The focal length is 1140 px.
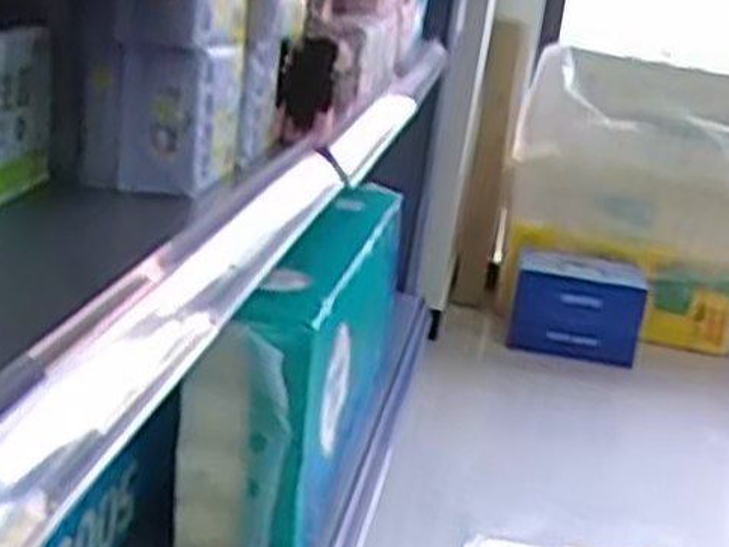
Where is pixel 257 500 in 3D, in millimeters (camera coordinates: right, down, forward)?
(-111, 235, 1167)

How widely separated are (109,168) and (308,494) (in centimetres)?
57.6

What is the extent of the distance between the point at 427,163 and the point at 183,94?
1.316 meters

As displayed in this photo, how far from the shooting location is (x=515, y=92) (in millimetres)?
2665

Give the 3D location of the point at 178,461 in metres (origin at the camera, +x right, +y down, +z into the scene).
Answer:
(-0.194, 0.196, 1.175)

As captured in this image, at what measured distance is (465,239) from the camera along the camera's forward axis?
8.815 feet

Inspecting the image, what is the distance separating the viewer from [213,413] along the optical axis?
1133mm

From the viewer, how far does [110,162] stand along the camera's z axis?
2.535 feet

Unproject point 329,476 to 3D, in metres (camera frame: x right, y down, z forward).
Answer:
(-0.041, 0.238, 1.328)

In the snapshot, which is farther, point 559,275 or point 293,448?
point 559,275

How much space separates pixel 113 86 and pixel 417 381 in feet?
5.907

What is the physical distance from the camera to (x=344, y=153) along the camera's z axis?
1737 mm

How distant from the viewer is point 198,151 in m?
0.780

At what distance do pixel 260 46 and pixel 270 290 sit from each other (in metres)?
0.425

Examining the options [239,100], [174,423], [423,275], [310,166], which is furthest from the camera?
[423,275]

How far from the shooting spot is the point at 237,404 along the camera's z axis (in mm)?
1129

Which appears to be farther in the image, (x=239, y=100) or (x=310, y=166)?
(x=310, y=166)

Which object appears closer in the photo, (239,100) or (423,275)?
(239,100)

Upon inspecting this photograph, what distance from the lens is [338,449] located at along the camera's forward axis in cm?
136.4

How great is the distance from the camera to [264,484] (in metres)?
1.163

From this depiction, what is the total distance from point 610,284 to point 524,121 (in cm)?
48.0

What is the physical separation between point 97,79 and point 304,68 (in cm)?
29.7

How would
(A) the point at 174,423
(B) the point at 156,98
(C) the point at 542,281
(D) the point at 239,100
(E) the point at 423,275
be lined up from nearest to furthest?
1. (B) the point at 156,98
2. (D) the point at 239,100
3. (A) the point at 174,423
4. (E) the point at 423,275
5. (C) the point at 542,281
